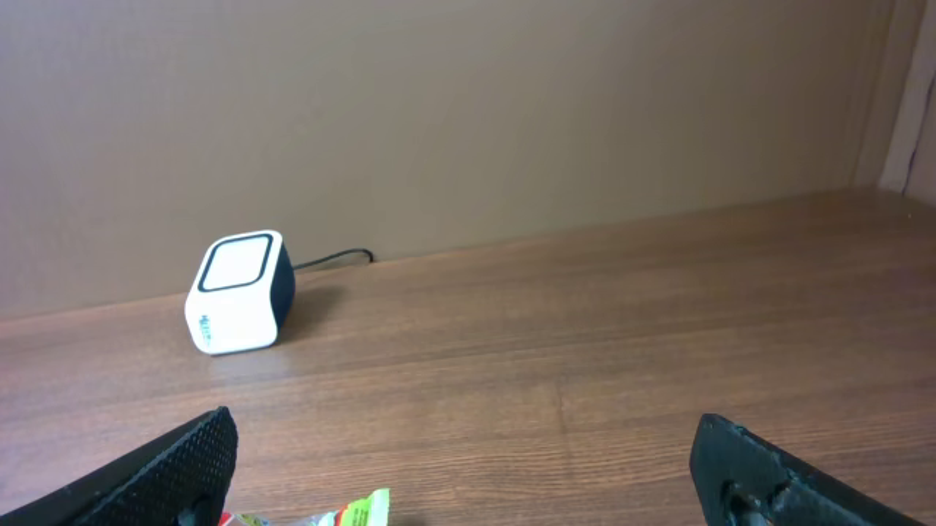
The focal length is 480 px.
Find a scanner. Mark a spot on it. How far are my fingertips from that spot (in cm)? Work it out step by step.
Where the fingertips would meet: pixel (462, 435), depth ≈ 9.5 cm
Scanner: pixel (237, 294), depth ≈ 47.0 cm
Forward = object depth − fingertip depth = 47.0 − 9.5 = 37.5 cm
Right of the fingertips ≈ -22.4 cm
Down from the fingertips ≈ -0.2 cm
Total distance = √(forward² + right² + down²) = √(37.5² + (-22.4)² + (-0.2)²) = 43.7 cm
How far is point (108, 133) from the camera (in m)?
0.556
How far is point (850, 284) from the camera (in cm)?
41.8
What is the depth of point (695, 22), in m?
0.509
